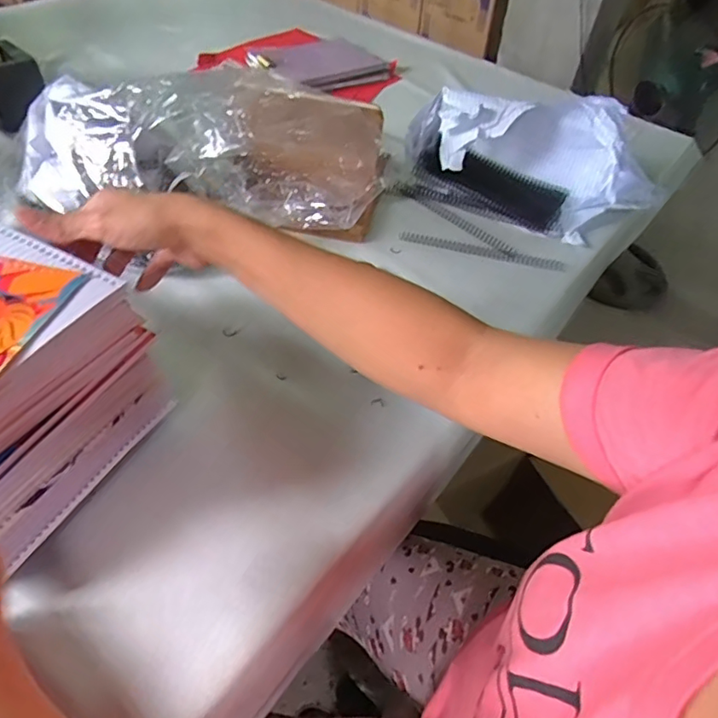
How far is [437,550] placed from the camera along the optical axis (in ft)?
2.023

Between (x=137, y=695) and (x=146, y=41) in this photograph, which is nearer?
(x=137, y=695)

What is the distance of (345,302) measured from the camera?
36.1 centimetres

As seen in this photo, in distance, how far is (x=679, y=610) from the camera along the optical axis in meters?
0.222

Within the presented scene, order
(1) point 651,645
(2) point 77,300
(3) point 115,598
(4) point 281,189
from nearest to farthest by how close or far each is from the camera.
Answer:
(1) point 651,645, (2) point 77,300, (3) point 115,598, (4) point 281,189

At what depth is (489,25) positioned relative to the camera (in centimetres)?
164.1

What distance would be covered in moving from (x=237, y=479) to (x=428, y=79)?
0.844m

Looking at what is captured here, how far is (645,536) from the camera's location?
0.247m

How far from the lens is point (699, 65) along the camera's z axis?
134.8 centimetres

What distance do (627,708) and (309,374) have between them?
0.384 meters

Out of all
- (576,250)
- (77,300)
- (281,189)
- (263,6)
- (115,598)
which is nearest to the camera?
(77,300)

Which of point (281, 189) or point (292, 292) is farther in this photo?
point (281, 189)

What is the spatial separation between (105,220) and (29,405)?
127mm

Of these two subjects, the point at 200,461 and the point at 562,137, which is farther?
the point at 562,137

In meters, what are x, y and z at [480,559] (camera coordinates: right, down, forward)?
(0.137, 0.226, 0.611)

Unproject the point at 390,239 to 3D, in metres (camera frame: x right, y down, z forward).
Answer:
(0.040, -0.154, 0.687)

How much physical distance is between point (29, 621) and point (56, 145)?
1.464 feet

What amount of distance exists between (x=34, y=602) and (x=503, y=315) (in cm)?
54.7

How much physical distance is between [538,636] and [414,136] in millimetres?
642

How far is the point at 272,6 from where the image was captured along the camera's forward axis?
3.906 feet

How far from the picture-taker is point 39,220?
36.1 centimetres

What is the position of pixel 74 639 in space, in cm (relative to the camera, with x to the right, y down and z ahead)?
(-20.1, 19.8, 38.8)

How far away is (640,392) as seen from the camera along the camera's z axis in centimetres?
26.5
